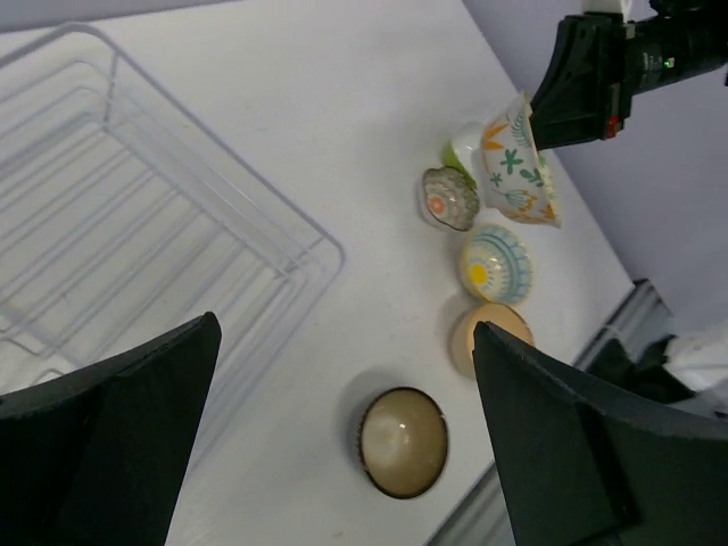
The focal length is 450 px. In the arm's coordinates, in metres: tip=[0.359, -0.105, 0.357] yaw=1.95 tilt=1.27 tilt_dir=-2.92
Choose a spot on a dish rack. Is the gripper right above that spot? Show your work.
Dish rack: at (140, 226)
Going straight down, the gripper lands at: (196, 399)
Gap right in the picture ~ -0.079 m
Gap up in the picture ~ 0.167 m
Picture right, in the arm's axes = (cos(yaw), sin(yaw)) = (cos(1.95), sin(1.95)) = (-0.370, 0.929)
Picture up, in the arm's axes = (-sin(yaw), cos(yaw)) = (-0.929, -0.370)
Move = gap right * picture right + gap up * picture up = -0.079 * (-0.370, 0.929) + 0.167 * (-0.929, -0.370) = (-0.126, -0.135) m
Goal = tip + move = (0.359, -0.105) + (-0.126, -0.135) = (0.233, -0.240) m
Length of the move = sqrt((-0.126)**2 + (-0.135)**2) = 0.185 m
Lined up (within 0.02 m)? 0.185 >= 0.02, so no
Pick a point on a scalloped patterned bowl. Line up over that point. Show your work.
Scalloped patterned bowl: at (519, 188)
Going straight down, the gripper lands at: (196, 399)
Gap right in the picture ~ 0.193 m
Gap up in the picture ~ 0.159 m
Picture right, in the arm's axes = (cos(yaw), sin(yaw)) = (cos(1.95), sin(1.95)) = (-0.370, 0.929)
Picture up, in the arm's axes = (-sin(yaw), cos(yaw)) = (-0.929, -0.370)
Move = gap right * picture right + gap up * picture up = 0.193 * (-0.370, 0.929) + 0.159 * (-0.929, -0.370) = (-0.219, 0.120) m
Goal = tip + move = (0.359, -0.105) + (-0.219, 0.120) = (0.140, 0.015) m
Length of the move = sqrt((-0.219)**2 + 0.120**2) = 0.250 m
Lined up already (within 0.02 m)? 0.250 >= 0.02, so no
